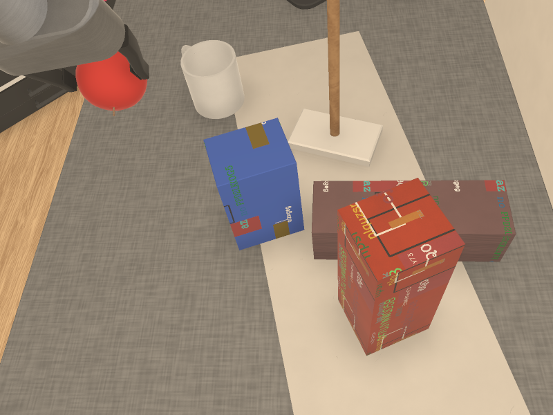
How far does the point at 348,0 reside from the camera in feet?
2.815

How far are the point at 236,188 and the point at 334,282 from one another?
16.4 centimetres

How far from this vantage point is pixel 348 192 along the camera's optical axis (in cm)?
56.2

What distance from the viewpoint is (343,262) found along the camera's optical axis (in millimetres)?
461

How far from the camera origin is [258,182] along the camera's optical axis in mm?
512

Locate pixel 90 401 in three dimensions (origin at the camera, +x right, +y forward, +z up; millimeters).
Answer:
(-198, 533, -207)

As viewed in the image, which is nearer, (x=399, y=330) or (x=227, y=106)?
(x=399, y=330)

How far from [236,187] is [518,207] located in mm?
348

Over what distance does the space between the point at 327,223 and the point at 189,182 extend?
22.6 cm

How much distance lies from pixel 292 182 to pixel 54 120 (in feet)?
4.793

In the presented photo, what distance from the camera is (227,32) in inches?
33.26

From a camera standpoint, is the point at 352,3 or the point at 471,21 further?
the point at 352,3

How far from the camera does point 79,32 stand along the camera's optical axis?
426mm

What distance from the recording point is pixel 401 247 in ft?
1.248

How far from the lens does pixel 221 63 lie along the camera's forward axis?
0.740 m

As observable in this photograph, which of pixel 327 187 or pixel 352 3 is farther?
pixel 352 3

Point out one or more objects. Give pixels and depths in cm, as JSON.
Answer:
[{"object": "box", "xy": [394, 263], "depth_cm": 37.4}, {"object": "mug", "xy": [216, 88], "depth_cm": 68.6}]

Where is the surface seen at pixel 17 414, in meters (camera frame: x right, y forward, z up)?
(-0.276, 0.533, -0.221)
